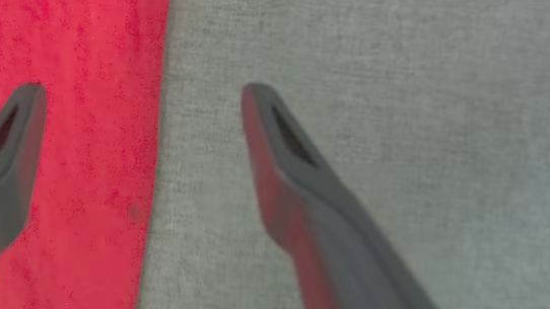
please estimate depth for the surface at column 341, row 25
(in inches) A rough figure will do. 7
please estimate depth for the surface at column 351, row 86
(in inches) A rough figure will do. 7
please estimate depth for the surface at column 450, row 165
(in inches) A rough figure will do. 8
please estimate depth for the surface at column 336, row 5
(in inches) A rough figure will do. 7
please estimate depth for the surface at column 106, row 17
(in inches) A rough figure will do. 7
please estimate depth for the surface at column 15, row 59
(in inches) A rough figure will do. 6
